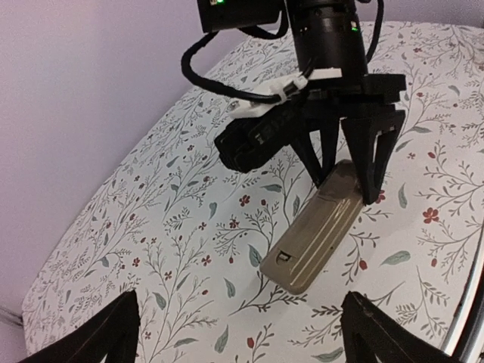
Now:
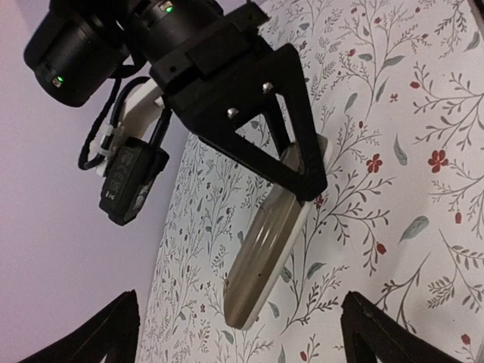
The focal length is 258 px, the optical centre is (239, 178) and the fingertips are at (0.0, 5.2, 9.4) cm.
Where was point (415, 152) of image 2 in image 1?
[415, 202]
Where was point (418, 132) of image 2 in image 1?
[422, 189]
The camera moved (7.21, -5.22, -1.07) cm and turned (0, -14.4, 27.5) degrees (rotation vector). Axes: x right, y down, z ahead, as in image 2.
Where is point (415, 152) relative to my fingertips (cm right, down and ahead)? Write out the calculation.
In image 1: (415, 202)
Lens distortion: too large to triangulate
Depth by eye ≈ 18.3 cm
Right of the camera ≈ 14.9 cm
Down from the camera ≈ -2.2 cm
Offset = (right, down, depth) - fingertips = (14.9, -2.2, 18.3) - (0.0, 5.2, 9.4) = (14.9, -7.4, 8.9) cm
Is that point where the fingertips would close? no
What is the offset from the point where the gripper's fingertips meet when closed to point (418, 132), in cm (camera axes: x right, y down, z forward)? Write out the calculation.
In image 1: (422, 189)
Lens distortion: too large to triangulate
Depth by eye ≈ 18.4 cm
Right of the camera ≈ 15.4 cm
Down from the camera ≈ -3.9 cm
Offset = (right, down, depth) - fingertips = (15.4, -3.9, 18.4) - (0.0, 5.2, 9.4) = (15.4, -9.1, 9.0) cm
Is that point where the fingertips would close? no
